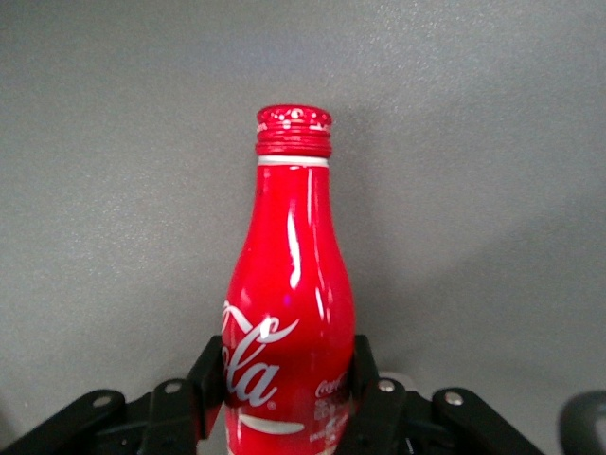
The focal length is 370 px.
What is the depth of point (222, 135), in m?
0.165
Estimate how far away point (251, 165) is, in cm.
16.5
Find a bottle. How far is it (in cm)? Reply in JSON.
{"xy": [289, 319], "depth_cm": 11.5}
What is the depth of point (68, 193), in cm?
17.2
